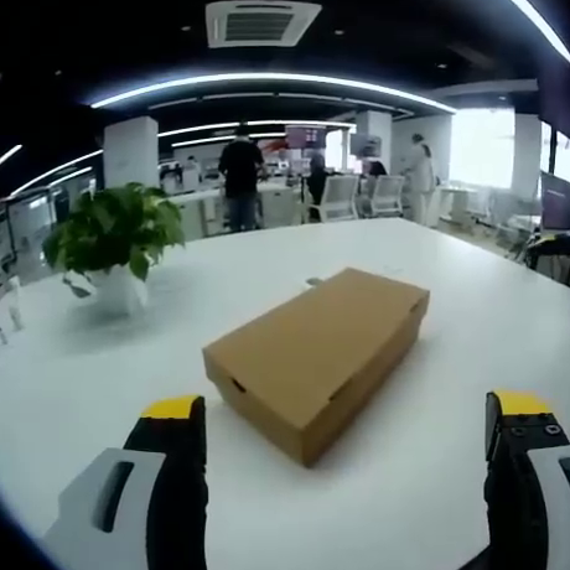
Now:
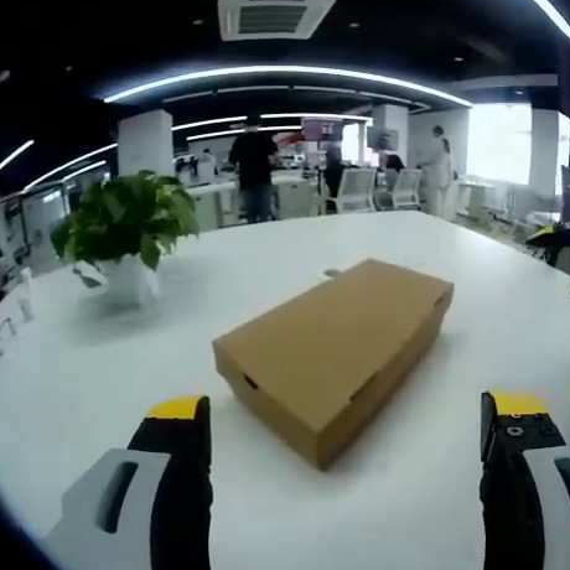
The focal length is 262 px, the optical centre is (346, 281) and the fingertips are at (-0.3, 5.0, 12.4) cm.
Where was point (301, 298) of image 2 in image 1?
[284, 307]
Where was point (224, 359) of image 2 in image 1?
[213, 366]
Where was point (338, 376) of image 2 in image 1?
[319, 379]
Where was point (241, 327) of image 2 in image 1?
[226, 336]
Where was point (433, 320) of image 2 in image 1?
[410, 325]
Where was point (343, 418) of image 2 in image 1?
[323, 418]
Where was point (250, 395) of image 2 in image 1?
[238, 399]
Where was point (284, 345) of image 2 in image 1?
[268, 351]
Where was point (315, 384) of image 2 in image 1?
[297, 386]
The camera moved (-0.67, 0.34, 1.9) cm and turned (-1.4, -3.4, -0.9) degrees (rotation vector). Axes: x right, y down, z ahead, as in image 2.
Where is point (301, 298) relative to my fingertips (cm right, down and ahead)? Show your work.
Match in image 1: (284, 307)
Lens distortion: small
With the camera's turn undone = (284, 307) rotated by (1.4, 3.4, 0.9) degrees = (300, 299)
Shift in x = 300 − 301 = -1 px, too small to triangulate
Depth ≈ 33.0 cm
Right of the camera = (x − centre x) × depth / focal length = (301 − 346) × 33.0 / 262 = -5.7 cm
Down from the camera = (y − centre y) × depth / focal length = (298 − 281) × 33.0 / 262 = 2.1 cm
Offset = (right, down, depth) − fingertips = (-5.7, 2.1, 33.0) − (-0.3, 5.0, 12.4) = (-5.4, -2.9, 20.6) cm
Between the fingers? no
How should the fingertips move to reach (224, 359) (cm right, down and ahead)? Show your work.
Match in image 1: (213, 366)
Lens distortion: too large to triangulate
Depth ≈ 23.4 cm
Right of the camera ≈ -12.2 cm
Down from the camera ≈ 7.8 cm
Offset = (right, down, depth) − fingertips = (-12.2, 7.8, 23.4) − (-0.3, 5.0, 12.4) = (-11.9, 2.8, 11.0) cm
Between the fingers? no
